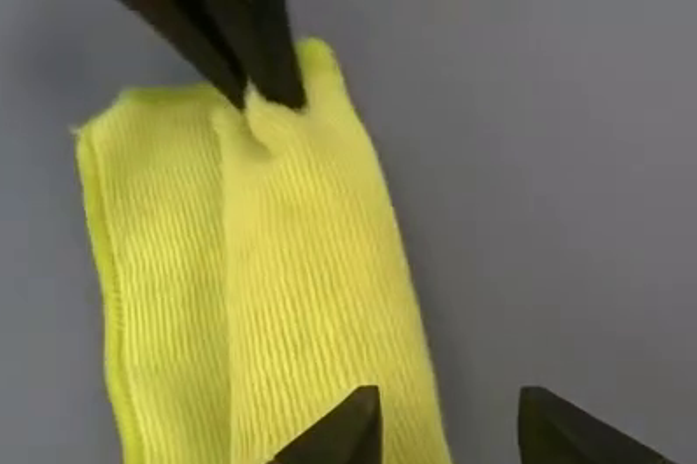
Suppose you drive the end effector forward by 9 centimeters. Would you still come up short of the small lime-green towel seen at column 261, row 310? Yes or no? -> No.
